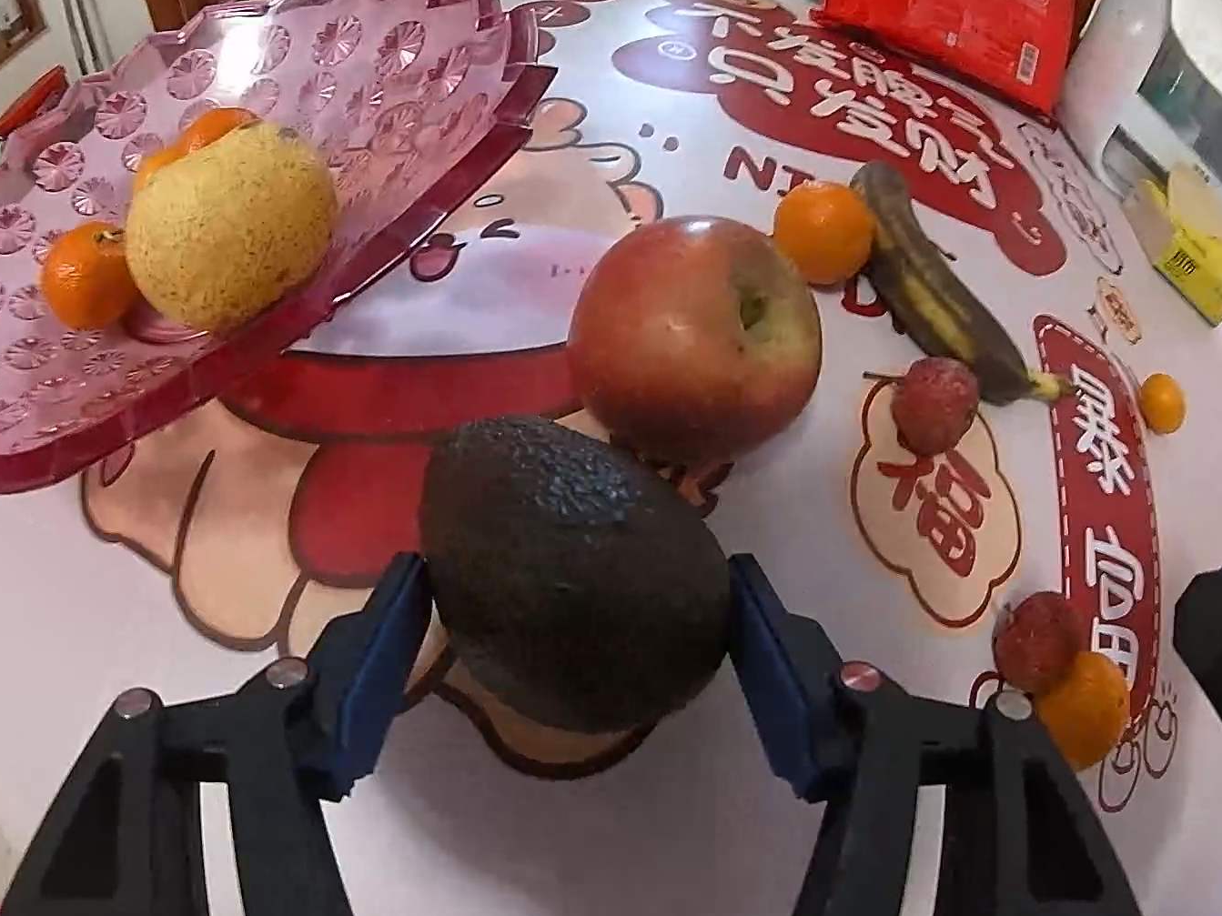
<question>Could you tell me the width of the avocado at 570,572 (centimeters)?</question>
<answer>It measures about 5.7cm.</answer>
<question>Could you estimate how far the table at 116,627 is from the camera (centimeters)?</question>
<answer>12.2cm.</answer>
